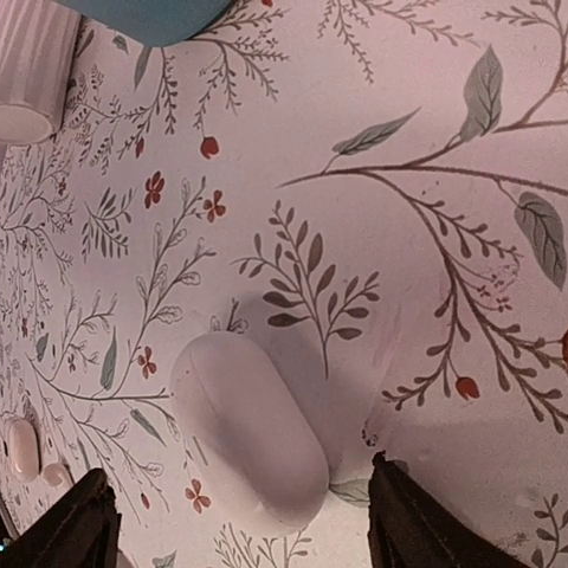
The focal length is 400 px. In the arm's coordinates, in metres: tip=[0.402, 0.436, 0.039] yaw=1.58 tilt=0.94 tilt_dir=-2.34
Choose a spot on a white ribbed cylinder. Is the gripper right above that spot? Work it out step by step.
White ribbed cylinder: pixel (14, 107)
Spot straight below the gripper: (255, 483)
Error right in the picture ≈ -0.200 m
Error up in the picture ≈ 0.208 m
Picture right, in the arm's axes = (cos(yaw), sin(yaw)) = (cos(1.58), sin(1.58)) = (-0.009, 1.000)
Picture up, in the arm's axes = (-sin(yaw), cos(yaw)) = (-1.000, -0.009)
Move = error right × picture right + error up × picture up = -0.200 × (-0.009, 1.000) + 0.208 × (-1.000, -0.009) = (-0.206, -0.202) m
Goal = tip + move = (0.402, 0.436) + (-0.206, -0.202) = (0.196, 0.234) m
Length of the move = √((-0.206)² + (-0.202)²) = 0.289 m
Lined up (within 0.02 m)? 0.289 ≥ 0.02, so no
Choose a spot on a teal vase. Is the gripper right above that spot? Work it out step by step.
Teal vase: pixel (154, 23)
Spot straight below the gripper: (255, 483)
Error right in the picture ≈ -0.046 m
Error up in the picture ≈ 0.177 m
Picture right, in the arm's axes = (cos(yaw), sin(yaw)) = (cos(1.58), sin(1.58)) = (-0.009, 1.000)
Picture up, in the arm's axes = (-sin(yaw), cos(yaw)) = (-1.000, -0.009)
Move = error right × picture right + error up × picture up = -0.046 × (-0.009, 1.000) + 0.177 × (-1.000, -0.009) = (-0.177, -0.048) m
Goal = tip + move = (0.402, 0.436) + (-0.177, -0.048) = (0.225, 0.388) m
Length of the move = √((-0.177)² + (-0.048)²) = 0.183 m
Lined up (within 0.02 m)? 0.183 ≥ 0.02, so no
